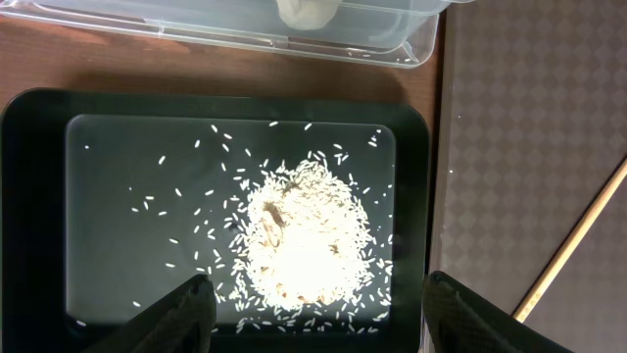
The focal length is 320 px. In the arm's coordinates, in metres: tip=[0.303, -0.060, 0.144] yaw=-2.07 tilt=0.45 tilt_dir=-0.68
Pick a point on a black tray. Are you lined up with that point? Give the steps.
Black tray: at (37, 251)
Where the gripper would land: (297, 219)
Offset right in the image ≈ -0.177 m
Offset up in the image ≈ -0.019 m
Image right, in the arm's axes = (cos(yaw), sin(yaw)) = (cos(-2.07), sin(-2.07)) = (-0.479, -0.878)
Image up, in the arm's axes = (-sin(yaw), cos(yaw)) = (0.878, -0.479)
Move = offset right × image right + offset up × image up = -0.177 × (-0.479, -0.878) + (-0.019) × (0.878, -0.479) = (0.068, 0.165) m
New position = tip + move = (0.303, -0.060) + (0.068, 0.165) = (0.371, 0.105) m
Distance to move = √(0.068² + 0.165²) = 0.178 m
Lined up (within 0.02 m)? 0.178 ≥ 0.02, so no
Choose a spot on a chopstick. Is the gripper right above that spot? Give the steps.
Chopstick: at (541, 285)
Where the gripper would land: (297, 219)
Offset right in the image ≈ 0.201 m
Offset up in the image ≈ -0.055 m
Image right, in the arm's axes = (cos(yaw), sin(yaw)) = (cos(-2.07), sin(-2.07)) = (-0.479, -0.878)
Image up, in the arm's axes = (-sin(yaw), cos(yaw)) = (0.878, -0.479)
Move = offset right × image right + offset up × image up = 0.201 × (-0.479, -0.878) + (-0.055) × (0.878, -0.479) = (-0.145, -0.150) m
New position = tip + move = (0.303, -0.060) + (-0.145, -0.150) = (0.158, -0.210) m
Distance to move = √((-0.145)² + (-0.150)²) = 0.209 m
Lined up (within 0.02 m)? 0.209 ≥ 0.02, so no
